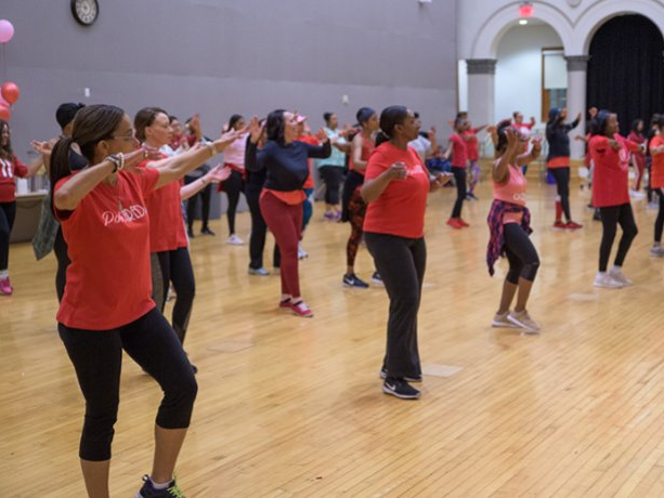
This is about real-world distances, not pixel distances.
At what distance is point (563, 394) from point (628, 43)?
18.8m

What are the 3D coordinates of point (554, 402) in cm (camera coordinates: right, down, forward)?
(121, 83, 508)

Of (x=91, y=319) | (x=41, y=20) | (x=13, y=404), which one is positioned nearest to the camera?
(x=91, y=319)

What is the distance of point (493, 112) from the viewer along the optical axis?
2238 cm

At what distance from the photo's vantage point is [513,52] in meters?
24.9

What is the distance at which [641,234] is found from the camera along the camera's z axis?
39.7 ft

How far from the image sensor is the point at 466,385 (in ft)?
17.9

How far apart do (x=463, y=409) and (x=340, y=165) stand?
10607 mm

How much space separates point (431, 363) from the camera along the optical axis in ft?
19.7

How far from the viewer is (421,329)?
6985 mm

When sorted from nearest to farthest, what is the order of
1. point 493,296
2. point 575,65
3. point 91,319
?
point 91,319
point 493,296
point 575,65

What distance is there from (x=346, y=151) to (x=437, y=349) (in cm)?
331

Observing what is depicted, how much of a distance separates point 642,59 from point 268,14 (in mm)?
10485

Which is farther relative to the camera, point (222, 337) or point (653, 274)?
point (653, 274)

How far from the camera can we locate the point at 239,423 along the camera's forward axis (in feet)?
15.9

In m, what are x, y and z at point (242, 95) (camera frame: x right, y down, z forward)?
(-1.50, -2.56, 15.74)

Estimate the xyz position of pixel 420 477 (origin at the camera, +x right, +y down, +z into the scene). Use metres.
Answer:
(0.38, 0.98, 4.01)

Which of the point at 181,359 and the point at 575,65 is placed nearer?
the point at 181,359

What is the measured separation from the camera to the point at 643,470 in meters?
4.03

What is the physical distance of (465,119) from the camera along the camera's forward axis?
49.0 feet

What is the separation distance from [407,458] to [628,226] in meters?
4.82

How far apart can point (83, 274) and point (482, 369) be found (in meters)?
3.20

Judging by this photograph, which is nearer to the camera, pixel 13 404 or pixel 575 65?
pixel 13 404
